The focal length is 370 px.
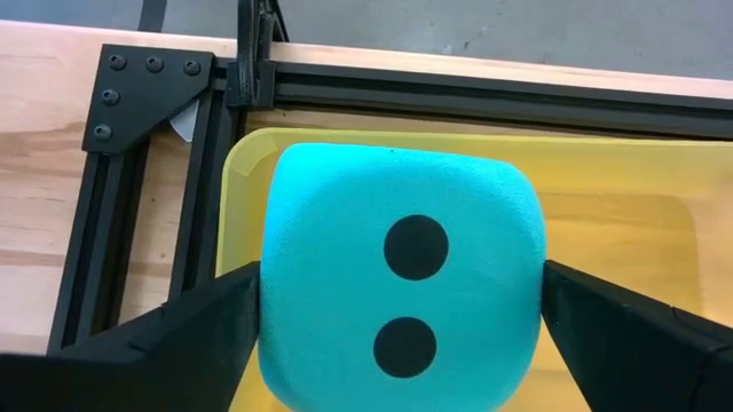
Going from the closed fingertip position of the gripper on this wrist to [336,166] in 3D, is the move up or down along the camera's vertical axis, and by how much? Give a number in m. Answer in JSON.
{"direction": "up", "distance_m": 0.030}

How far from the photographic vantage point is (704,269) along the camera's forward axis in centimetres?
20.6

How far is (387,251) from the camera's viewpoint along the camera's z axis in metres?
0.10

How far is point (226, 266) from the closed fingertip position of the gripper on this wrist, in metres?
0.07

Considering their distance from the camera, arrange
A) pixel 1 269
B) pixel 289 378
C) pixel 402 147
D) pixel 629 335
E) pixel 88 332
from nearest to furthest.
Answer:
pixel 629 335, pixel 289 378, pixel 402 147, pixel 88 332, pixel 1 269

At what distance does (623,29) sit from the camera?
1.02m

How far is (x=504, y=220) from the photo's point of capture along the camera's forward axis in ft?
0.32

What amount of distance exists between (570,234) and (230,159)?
0.18 m

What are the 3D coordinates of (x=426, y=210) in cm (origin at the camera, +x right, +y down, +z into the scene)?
(1.5, 0.0, 9.7)

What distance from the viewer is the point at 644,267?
0.21 metres

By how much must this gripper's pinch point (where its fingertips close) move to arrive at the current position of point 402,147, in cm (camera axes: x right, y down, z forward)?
(0.4, -4.5, 4.5)

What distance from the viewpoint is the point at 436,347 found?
98 millimetres

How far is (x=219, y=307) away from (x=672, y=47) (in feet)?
4.44

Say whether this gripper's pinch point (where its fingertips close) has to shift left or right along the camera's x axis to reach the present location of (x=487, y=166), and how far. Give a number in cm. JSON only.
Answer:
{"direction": "right", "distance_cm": 2.2}

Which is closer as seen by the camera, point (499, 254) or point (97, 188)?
point (499, 254)

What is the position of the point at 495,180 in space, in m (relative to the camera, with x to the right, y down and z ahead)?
(0.033, -0.008, 0.098)

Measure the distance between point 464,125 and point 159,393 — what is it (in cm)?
18.9

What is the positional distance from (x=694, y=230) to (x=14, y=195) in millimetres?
387

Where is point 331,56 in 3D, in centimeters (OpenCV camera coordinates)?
(-2.2, -9.0, 21.7)

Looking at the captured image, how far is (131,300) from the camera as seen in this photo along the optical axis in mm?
200

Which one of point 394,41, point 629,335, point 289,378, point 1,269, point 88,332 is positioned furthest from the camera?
point 394,41

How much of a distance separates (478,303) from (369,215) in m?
0.04

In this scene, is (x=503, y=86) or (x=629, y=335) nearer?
(x=629, y=335)

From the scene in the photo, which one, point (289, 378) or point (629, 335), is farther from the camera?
point (289, 378)

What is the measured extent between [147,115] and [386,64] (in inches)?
5.21

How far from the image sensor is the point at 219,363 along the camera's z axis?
0.08 meters

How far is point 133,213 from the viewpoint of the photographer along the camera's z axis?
204mm
